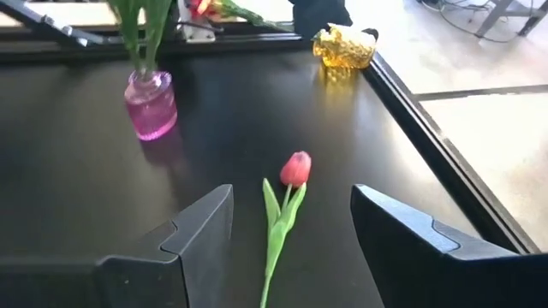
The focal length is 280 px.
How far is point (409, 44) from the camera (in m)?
2.295
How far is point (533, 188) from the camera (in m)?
1.498
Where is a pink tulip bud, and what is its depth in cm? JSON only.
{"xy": [296, 168], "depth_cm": 33.9}
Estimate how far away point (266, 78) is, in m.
0.488
